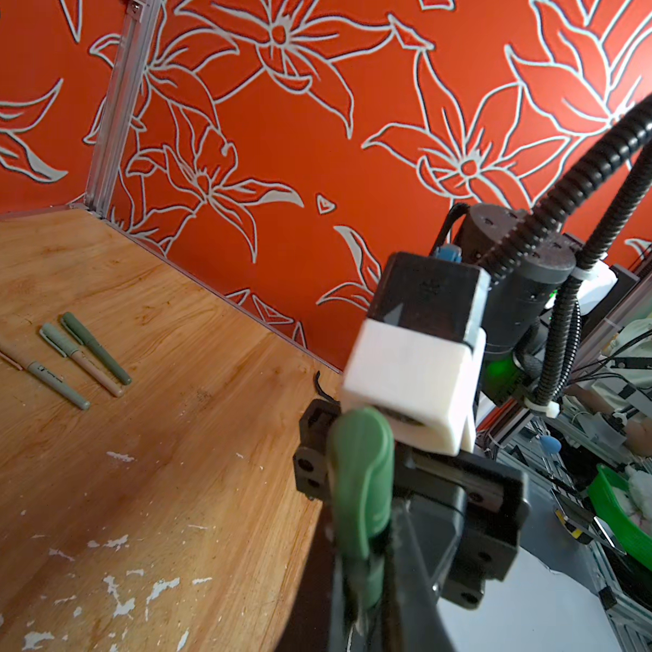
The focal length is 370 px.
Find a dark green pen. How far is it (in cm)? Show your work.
Position in the image: (70, 322)
Edges: (62, 314), (130, 382)
Size in the image = √((130 − 62)² + (382 − 314)²) = 96 px
Physical size ≈ 13.4 cm
Depth = focal length × physical size / size in the image = 370 × 13.4 / 96 = 51.6 cm
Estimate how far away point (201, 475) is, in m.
0.45
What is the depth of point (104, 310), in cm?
56.3
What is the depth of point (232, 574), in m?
0.38
